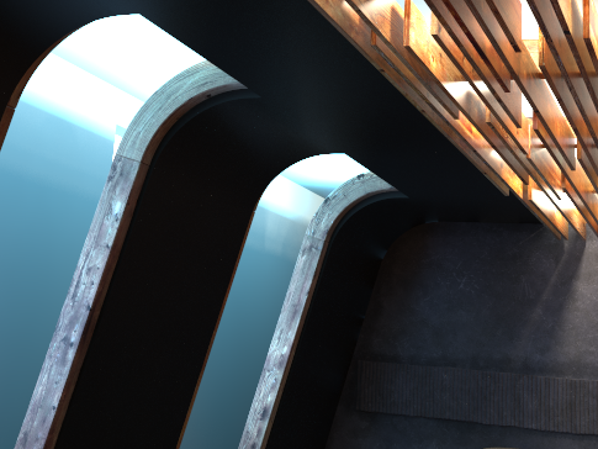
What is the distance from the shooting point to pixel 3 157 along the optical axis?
6796 mm

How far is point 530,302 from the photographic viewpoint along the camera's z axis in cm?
1019

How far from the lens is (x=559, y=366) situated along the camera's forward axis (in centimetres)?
1004

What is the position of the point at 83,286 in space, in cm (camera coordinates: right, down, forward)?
(-121, 35, 609)

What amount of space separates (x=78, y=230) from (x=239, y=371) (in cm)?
331

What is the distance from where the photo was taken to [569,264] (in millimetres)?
10125

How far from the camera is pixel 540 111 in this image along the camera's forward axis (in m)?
5.47

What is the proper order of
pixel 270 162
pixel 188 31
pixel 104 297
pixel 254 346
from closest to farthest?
pixel 188 31 < pixel 104 297 < pixel 270 162 < pixel 254 346

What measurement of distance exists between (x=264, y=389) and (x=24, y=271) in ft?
9.04

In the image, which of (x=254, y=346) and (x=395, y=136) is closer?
(x=395, y=136)

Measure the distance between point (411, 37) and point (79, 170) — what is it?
150 inches

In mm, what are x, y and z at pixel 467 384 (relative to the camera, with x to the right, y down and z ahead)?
(1486, 1394, 10253)

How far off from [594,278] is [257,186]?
154 inches

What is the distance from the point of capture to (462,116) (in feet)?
20.2

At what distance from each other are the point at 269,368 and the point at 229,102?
357 cm

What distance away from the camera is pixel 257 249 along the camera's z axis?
10.9m

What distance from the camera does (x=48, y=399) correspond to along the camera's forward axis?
6052 mm

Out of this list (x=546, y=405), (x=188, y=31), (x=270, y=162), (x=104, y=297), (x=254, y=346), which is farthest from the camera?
(x=254, y=346)

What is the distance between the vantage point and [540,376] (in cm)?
1007

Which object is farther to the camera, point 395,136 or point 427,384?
point 427,384

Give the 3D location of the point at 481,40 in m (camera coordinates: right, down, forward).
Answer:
(0.74, -0.75, 4.44)

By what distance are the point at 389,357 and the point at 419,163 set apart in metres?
3.37

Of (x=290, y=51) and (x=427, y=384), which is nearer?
(x=290, y=51)
